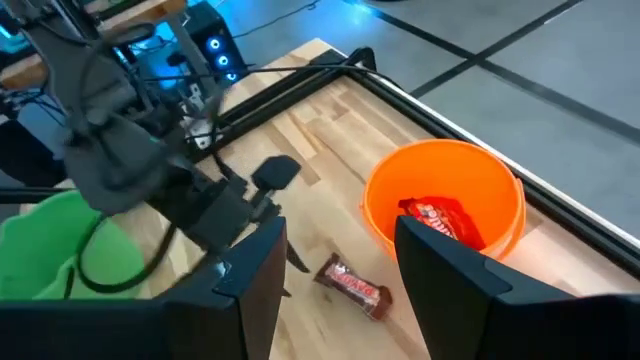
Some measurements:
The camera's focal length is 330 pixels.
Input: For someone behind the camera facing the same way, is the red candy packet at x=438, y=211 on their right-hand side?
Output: Yes
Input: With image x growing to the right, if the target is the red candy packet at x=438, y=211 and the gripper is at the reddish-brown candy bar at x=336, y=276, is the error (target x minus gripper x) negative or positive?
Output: Positive
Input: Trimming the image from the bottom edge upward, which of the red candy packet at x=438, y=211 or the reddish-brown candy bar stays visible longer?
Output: The red candy packet
